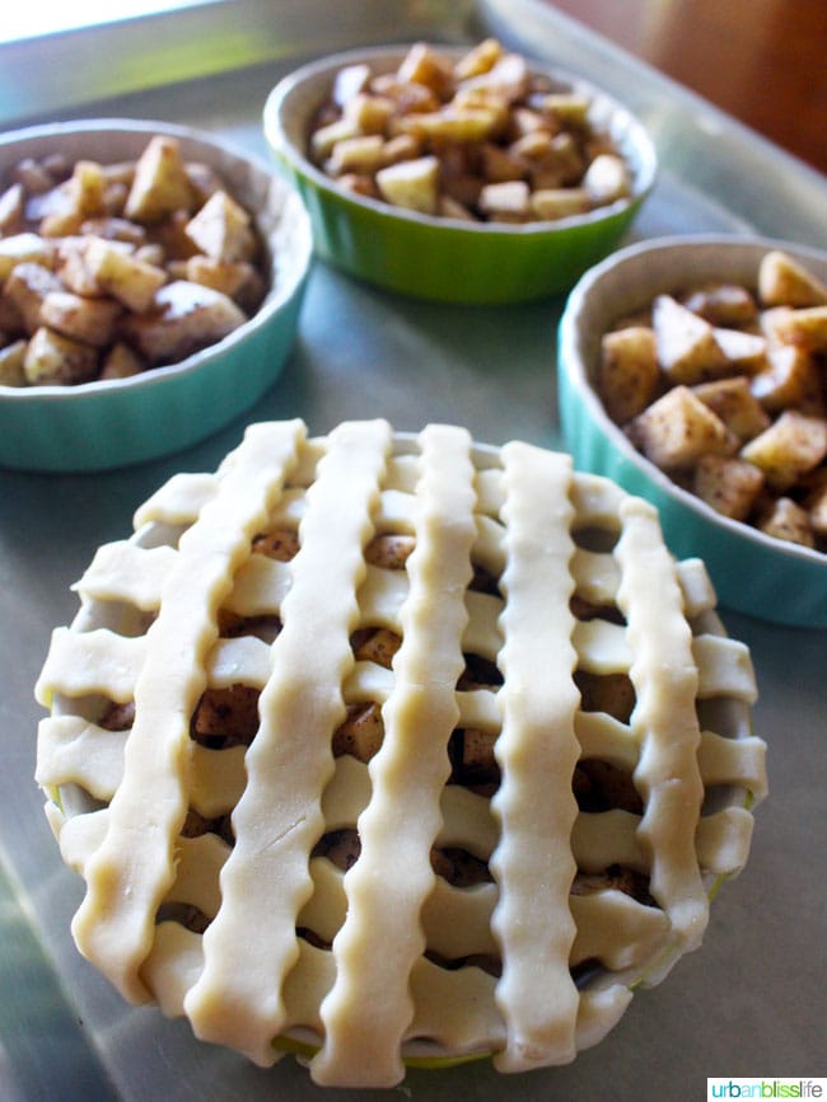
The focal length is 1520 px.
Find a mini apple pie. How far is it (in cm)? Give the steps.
Pixel: (393, 751)
Edges: (42, 741), (760, 761)
Apparent size = √((760 - 42)² + (761 - 741)²) = 718 px
Actual size ≈ 13.5 cm
Depth = focal length × actual size / apparent size = 1520 × 13.5 / 718 = 28.6 cm
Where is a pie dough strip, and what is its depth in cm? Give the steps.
Pixel: (402, 782)
Edges: (356, 1082), (458, 431)
Apparent size = √((458 - 356)² + (1082 - 431)²) = 659 px
Actual size ≈ 11.9 cm
Depth = focal length × actual size / apparent size = 1520 × 11.9 / 659 = 27.4 cm
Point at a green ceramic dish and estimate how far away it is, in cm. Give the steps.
Pixel: (439, 238)
Edges: (279, 162), (615, 245)
Apparent size = √((615 - 279)² + (245 - 162)²) = 346 px
Actual size ≈ 10.3 cm
Depth = focal length × actual size / apparent size = 1520 × 10.3 / 346 = 45.2 cm
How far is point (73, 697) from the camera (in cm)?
29.3
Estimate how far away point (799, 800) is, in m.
0.353
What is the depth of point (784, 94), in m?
0.614
